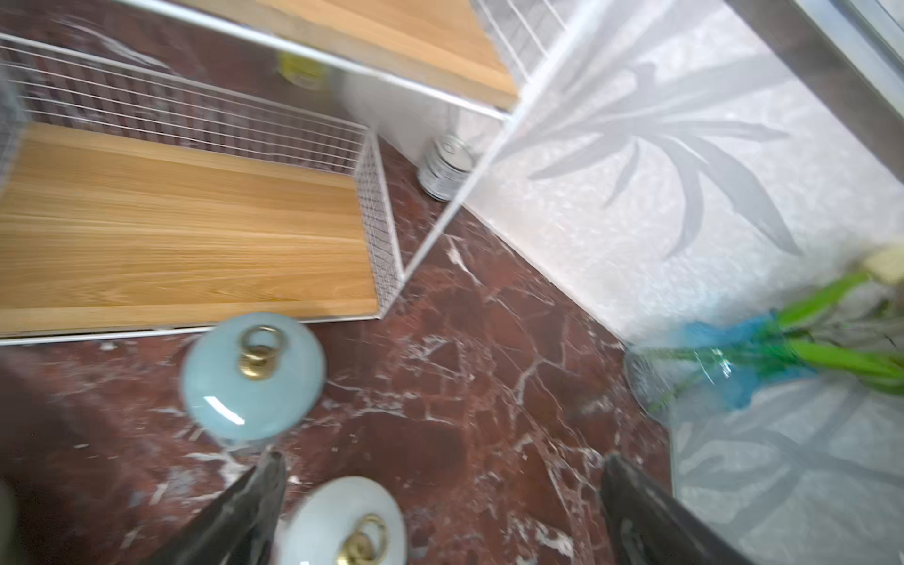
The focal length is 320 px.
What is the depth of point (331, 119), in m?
0.474
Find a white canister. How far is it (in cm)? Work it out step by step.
Location: (342, 518)
Edges: (288, 520), (404, 520)
Span in the image = 404 - 288 = 116 px
True span ~ 7.1 cm
Distance = focal length * true span / span in the image = 320 * 7.1 / 116 = 19.6 cm
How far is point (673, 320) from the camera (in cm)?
54.2
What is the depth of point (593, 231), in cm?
51.1
